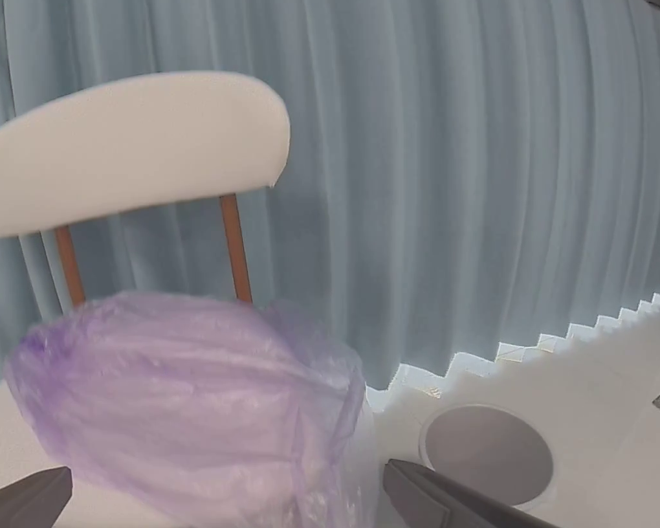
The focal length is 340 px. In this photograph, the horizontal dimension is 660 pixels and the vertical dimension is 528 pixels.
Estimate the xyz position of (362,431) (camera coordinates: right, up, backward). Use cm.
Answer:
(3.0, -12.4, -24.0)

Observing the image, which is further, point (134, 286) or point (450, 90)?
point (450, 90)

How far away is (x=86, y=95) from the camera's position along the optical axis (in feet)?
1.09

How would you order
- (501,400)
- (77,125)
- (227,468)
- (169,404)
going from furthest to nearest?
(501,400) > (77,125) > (169,404) > (227,468)

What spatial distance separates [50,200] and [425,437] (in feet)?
2.17

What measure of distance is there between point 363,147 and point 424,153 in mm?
180

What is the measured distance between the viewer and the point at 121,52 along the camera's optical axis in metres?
0.48

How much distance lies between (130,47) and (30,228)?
400mm

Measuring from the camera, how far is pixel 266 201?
27.68 inches

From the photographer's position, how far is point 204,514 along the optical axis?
0.16 meters

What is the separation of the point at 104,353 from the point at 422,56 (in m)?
0.85

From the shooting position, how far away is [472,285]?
1005mm

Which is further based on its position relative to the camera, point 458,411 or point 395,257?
point 395,257

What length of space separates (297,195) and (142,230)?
12.52 inches

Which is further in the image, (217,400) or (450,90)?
(450,90)

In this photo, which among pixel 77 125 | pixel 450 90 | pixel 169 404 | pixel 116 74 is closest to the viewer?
pixel 169 404

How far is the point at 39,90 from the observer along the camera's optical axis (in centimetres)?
41.6

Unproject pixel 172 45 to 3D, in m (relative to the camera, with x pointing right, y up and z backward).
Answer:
(-0.269, 0.433, -0.541)

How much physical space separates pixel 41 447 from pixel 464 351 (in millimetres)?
1117

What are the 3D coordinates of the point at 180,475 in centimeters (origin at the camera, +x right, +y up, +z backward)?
(-8.8, -13.5, -17.2)

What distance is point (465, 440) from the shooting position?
0.57 m

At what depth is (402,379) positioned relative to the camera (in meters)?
1.01

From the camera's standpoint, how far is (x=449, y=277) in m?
0.88
